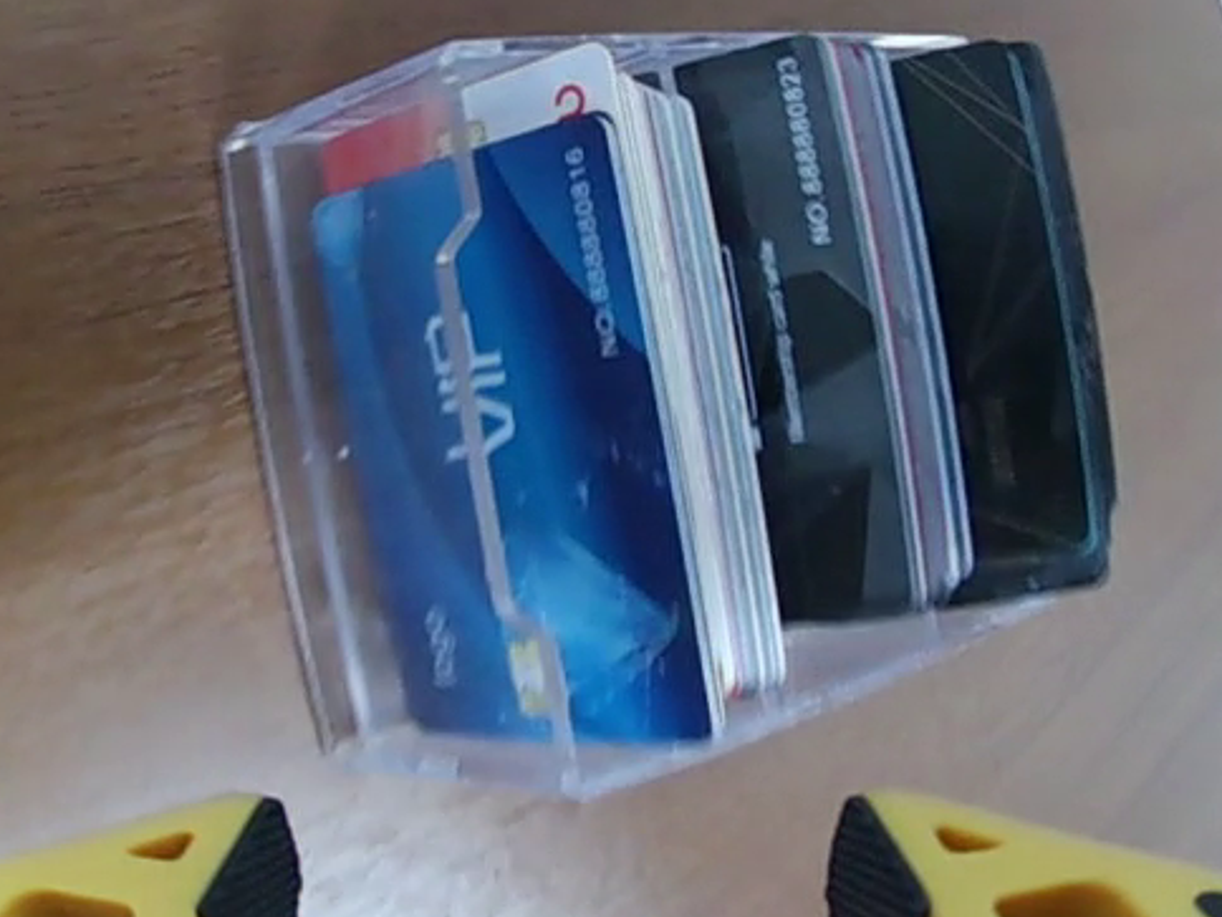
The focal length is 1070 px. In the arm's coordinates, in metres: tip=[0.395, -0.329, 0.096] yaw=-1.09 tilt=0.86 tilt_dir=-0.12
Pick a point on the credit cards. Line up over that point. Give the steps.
Credit cards: at (804, 319)
Where the gripper would land: (308, 692)
Error right in the image ≈ 0.050 m
Error up in the image ≈ 0.056 m
Image right, in the arm's axes = (cos(yaw), sin(yaw)) = (cos(-1.09), sin(-1.09)) = (0.462, -0.887)
Image up, in the arm's axes = (-sin(yaw), cos(yaw)) = (0.887, 0.462)
Move = error right × image right + error up × image up = 0.050 × (0.462, -0.887) + 0.056 × (0.887, 0.462) = (0.073, -0.018) m
Goal = tip + move = (0.395, -0.329) + (0.073, -0.018) = (0.468, -0.347) m
Length of the move = √(0.073² + (-0.018)²) = 0.075 m
Already lined up (within 0.02 m)? 0.075 ≥ 0.02, so no
